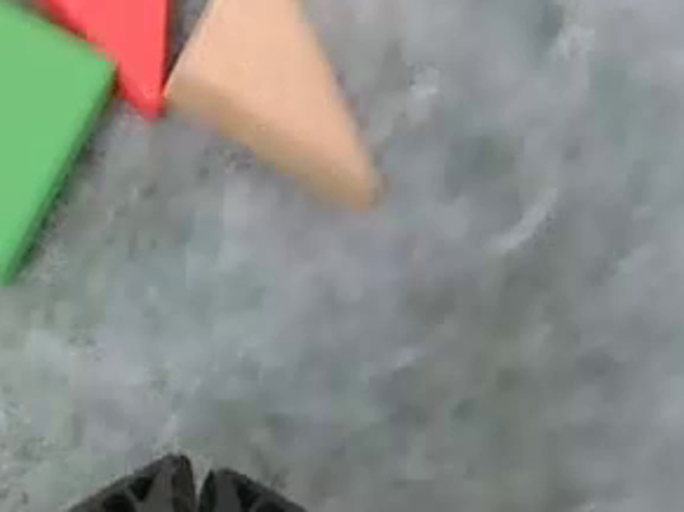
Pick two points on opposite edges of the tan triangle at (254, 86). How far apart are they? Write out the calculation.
Real size ≈ 2.3 cm
Opposite edges: (190, 115), (323, 57)
Size in the image = √((323 − 190)² + (115 − 57)²) = 145 px
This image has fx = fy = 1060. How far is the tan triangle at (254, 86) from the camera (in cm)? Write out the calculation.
Distance = focal length × real size / size in the image = 1060 × 2.3 / 145 = 16.8 cm
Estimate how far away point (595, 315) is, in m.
0.17
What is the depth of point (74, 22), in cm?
15.1
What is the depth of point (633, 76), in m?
0.18
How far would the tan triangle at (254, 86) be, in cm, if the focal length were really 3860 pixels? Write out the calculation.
Distance = focal length × real size / size in the image = 3860 × 2.3 / 145 = 61.2 cm
